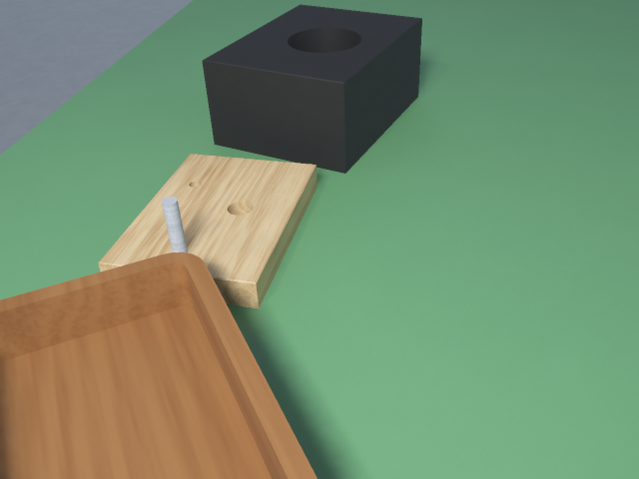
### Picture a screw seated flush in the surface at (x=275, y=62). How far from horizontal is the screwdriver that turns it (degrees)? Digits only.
90

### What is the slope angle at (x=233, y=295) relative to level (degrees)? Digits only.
90

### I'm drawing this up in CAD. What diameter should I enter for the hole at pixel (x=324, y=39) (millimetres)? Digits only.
46

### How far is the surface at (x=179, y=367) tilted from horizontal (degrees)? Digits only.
0

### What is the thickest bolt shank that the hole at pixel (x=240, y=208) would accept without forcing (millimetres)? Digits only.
13

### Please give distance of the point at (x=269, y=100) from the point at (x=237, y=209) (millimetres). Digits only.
77

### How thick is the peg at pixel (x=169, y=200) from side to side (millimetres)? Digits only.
7

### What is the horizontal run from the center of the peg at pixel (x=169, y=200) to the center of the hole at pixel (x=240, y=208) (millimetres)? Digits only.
43

